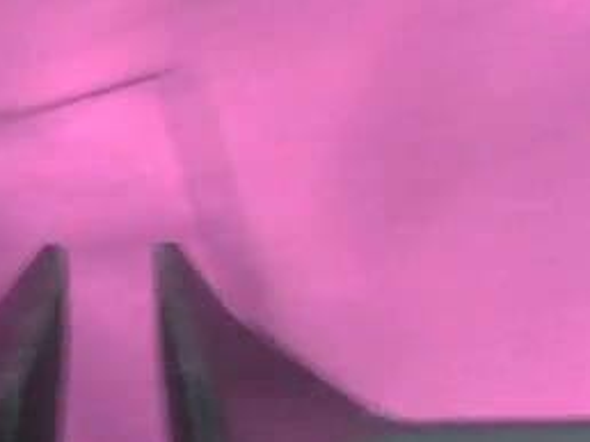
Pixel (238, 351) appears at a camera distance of 9.8 cm.
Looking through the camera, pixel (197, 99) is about 22.7 cm away.
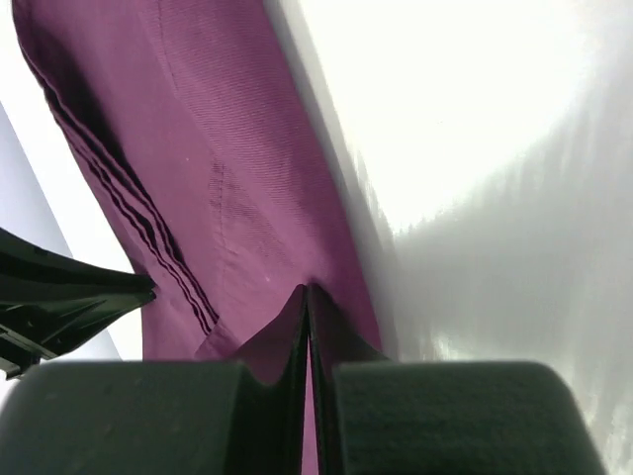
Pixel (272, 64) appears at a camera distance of 11.2 cm.
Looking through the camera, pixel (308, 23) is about 10.4 cm away.
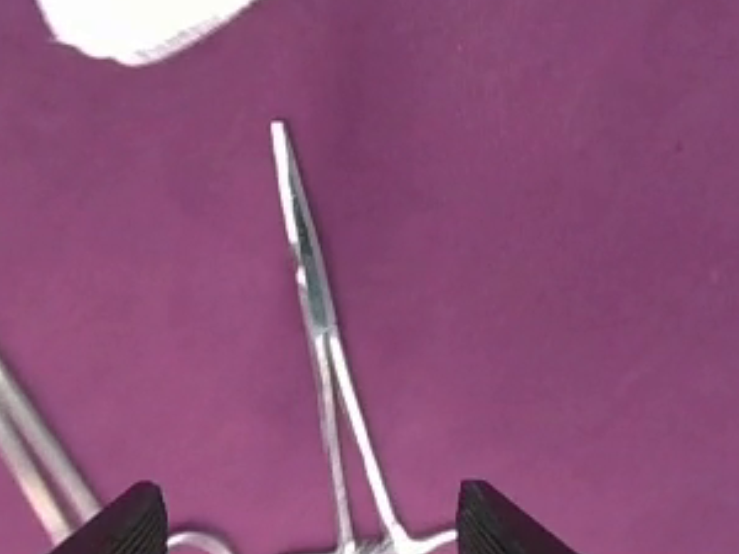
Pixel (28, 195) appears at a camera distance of 18.9 cm.
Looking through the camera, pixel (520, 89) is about 18.8 cm away.
